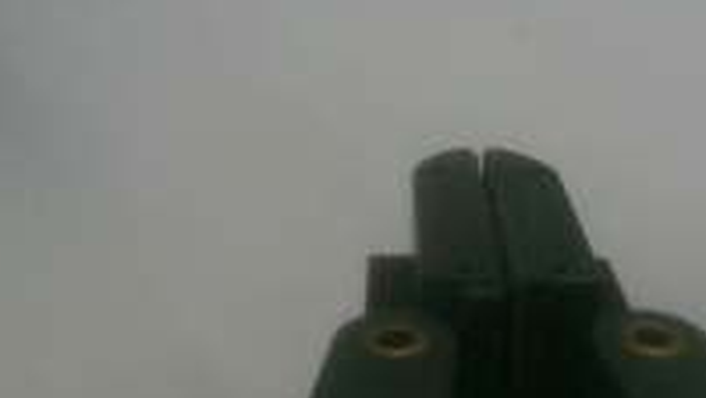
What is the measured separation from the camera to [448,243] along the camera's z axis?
87mm

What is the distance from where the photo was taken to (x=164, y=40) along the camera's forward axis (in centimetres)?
27.9

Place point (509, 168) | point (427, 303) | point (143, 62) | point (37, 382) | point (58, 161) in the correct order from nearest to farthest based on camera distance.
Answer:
point (427, 303)
point (509, 168)
point (37, 382)
point (58, 161)
point (143, 62)

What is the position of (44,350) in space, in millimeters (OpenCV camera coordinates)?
(-79, 38, 205)

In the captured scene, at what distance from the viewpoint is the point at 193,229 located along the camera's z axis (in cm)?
22.6

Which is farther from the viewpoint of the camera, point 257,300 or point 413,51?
point 413,51

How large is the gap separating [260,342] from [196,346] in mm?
16

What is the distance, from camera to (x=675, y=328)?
0.071m

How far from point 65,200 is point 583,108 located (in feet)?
0.534

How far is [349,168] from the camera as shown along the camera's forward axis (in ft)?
0.775

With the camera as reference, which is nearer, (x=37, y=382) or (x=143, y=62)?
(x=37, y=382)

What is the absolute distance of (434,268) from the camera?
8.2 cm

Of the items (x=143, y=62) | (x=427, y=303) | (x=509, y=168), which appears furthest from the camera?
(x=143, y=62)

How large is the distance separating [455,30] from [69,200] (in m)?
0.141

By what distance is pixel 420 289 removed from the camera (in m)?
0.083

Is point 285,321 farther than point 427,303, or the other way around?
point 285,321

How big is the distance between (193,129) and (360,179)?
0.059m

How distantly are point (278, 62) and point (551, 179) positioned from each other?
180 mm

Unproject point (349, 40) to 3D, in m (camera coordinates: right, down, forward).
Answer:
(-0.001, -0.056, 0.273)

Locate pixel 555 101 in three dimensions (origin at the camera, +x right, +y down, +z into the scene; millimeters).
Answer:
(66, -32, 248)

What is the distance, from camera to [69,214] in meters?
0.232

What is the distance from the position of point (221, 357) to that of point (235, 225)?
1.62 inches

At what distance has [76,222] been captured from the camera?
23.0 cm
